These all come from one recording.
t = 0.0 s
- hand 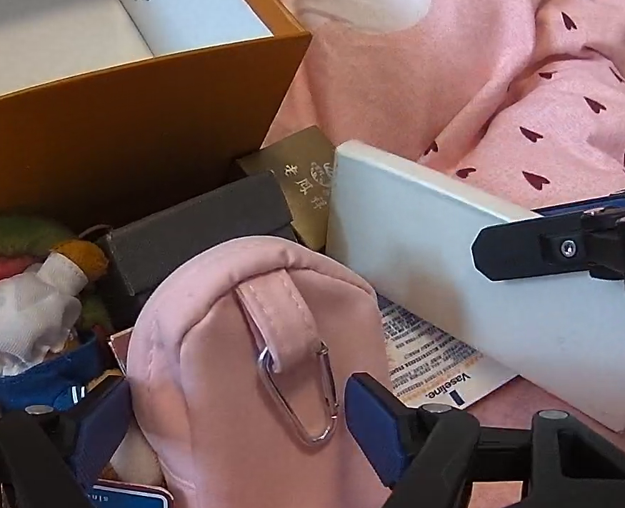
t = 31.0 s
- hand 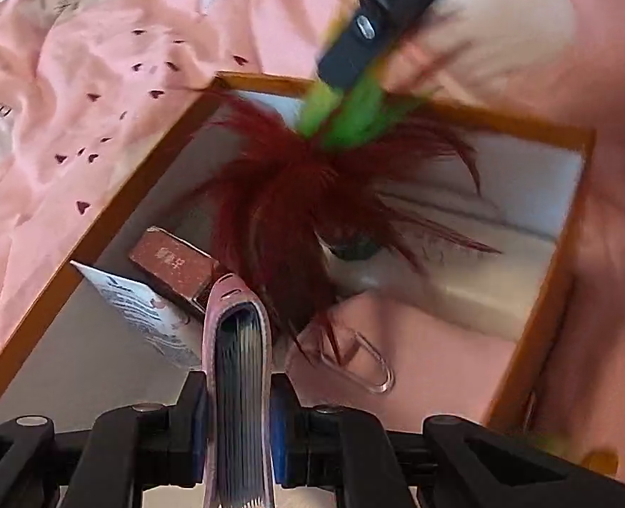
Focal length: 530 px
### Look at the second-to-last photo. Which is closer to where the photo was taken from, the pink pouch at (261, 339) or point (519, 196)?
The closer one is the pink pouch at (261, 339).

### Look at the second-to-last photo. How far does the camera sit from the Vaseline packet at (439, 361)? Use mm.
That's 227 millimetres.

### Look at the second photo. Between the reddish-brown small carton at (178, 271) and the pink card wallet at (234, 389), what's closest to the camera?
It's the pink card wallet.

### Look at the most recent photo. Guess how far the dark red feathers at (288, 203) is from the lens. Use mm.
Close to 239 millimetres.

